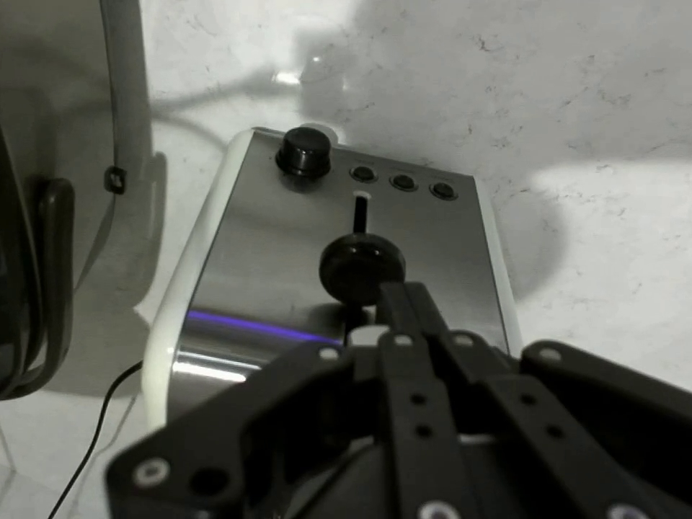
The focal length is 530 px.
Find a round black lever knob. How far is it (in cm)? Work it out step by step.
Location: (362, 262)
Edges: (319, 269), (404, 269)
Size in the image = 404 - 319 = 85 px
True size ~ 3.1 cm
Distance = focal length * true size / size in the image = 530 * 3.1 / 85 = 19.3 cm
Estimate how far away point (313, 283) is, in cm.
22.7
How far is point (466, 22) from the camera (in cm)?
27.2
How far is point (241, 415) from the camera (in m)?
0.099
